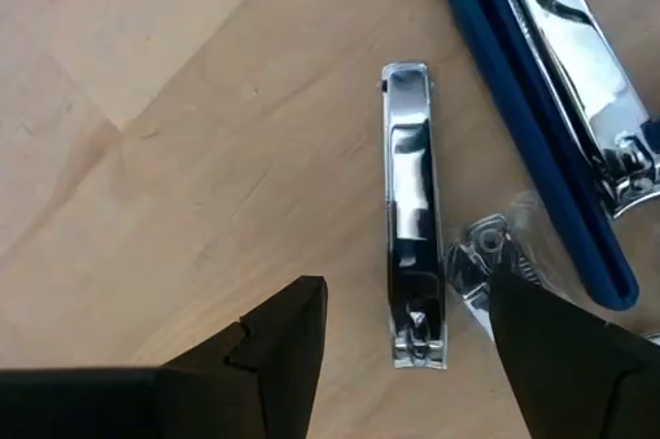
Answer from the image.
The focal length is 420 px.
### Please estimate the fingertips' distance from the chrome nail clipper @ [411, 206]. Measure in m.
about 0.021 metres

